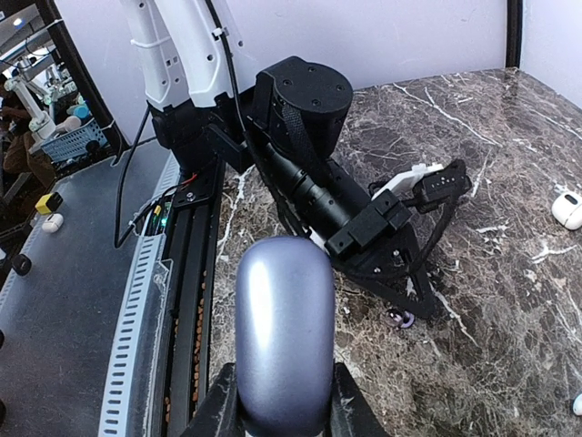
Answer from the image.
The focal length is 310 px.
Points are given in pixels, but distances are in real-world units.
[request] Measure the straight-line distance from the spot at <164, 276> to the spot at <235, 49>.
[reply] It comes to 26.9cm.
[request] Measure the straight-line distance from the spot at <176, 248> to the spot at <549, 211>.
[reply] It comes to 47.5cm.
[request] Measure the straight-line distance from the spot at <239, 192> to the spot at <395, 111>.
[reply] It comes to 30.6cm.
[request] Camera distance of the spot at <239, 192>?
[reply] Close to 44.5cm.
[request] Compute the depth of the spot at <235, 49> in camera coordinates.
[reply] 25.1cm.
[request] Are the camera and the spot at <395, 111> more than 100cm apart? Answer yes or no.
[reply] no
